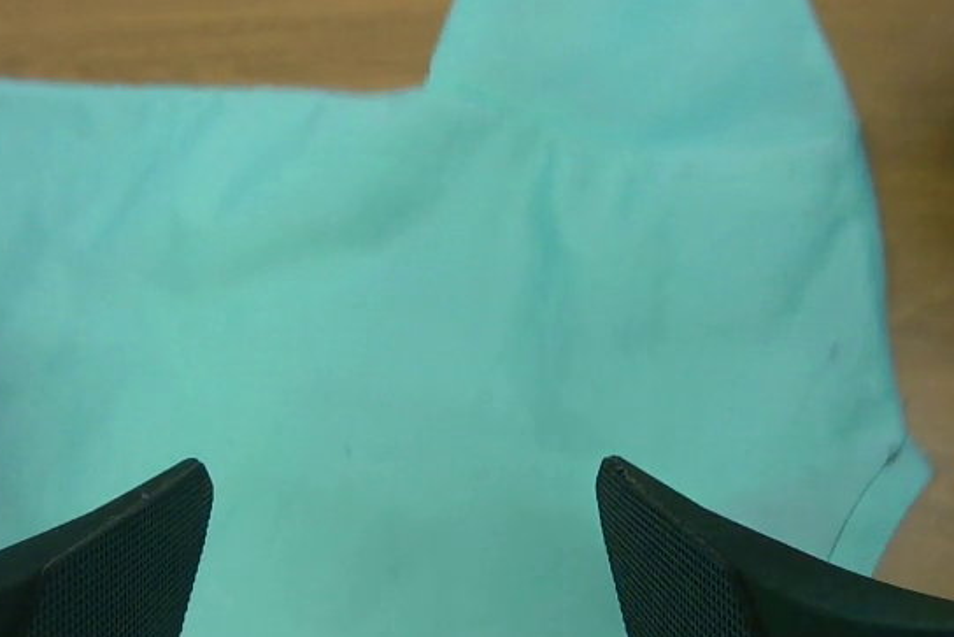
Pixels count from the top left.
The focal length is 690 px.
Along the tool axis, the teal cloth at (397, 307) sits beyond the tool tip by 15 cm.
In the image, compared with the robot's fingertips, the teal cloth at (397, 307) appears higher.
